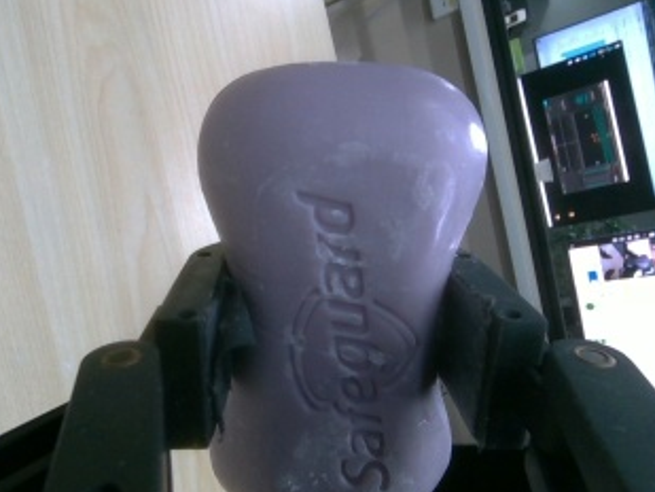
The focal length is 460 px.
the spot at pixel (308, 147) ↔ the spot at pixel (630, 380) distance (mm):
55
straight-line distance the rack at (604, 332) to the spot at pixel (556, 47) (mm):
can't see any rack
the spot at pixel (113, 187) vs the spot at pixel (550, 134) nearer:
spot at pixel (113, 187)
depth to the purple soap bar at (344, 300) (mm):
74
